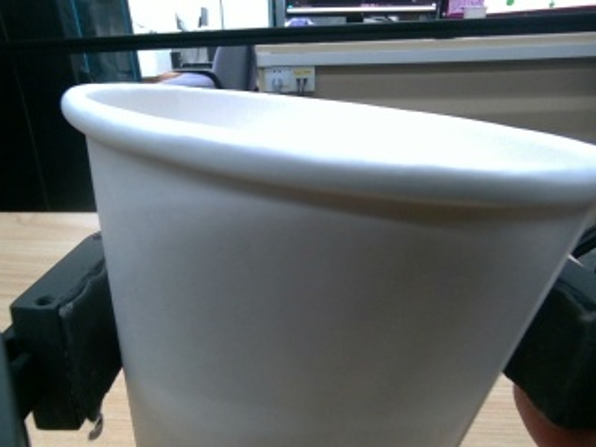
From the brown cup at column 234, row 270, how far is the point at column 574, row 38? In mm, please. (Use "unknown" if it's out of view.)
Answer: unknown
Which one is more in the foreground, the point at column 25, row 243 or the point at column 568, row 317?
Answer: the point at column 568, row 317
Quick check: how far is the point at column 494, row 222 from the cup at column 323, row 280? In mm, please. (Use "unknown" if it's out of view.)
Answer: 17 mm
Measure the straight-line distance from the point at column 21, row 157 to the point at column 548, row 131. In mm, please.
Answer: 1792 mm
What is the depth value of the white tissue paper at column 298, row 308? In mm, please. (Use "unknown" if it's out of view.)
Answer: unknown
